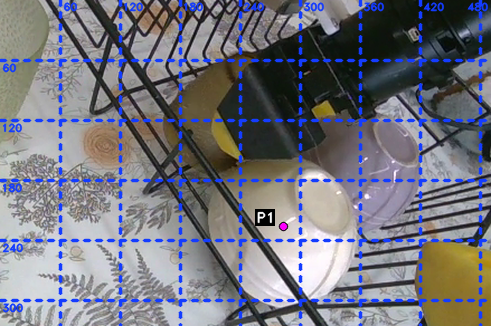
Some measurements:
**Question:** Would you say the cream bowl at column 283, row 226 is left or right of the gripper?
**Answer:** Right

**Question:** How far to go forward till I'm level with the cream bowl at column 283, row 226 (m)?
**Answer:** 0.154 m

